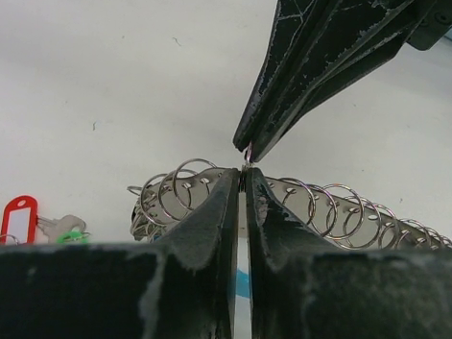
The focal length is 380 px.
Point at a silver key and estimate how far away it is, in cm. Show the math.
Location: (55, 228)
Edges: (41, 229), (85, 228)
Span in the image = sqrt((85 - 41)^2 + (229 - 228)^2) = 44 px
Physical span: about 3.1 cm
Distance = focal length * physical span / span in the image = 380 * 3.1 / 44 = 26.8 cm
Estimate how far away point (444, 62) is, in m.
0.423
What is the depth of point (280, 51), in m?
0.120
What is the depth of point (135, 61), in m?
0.383
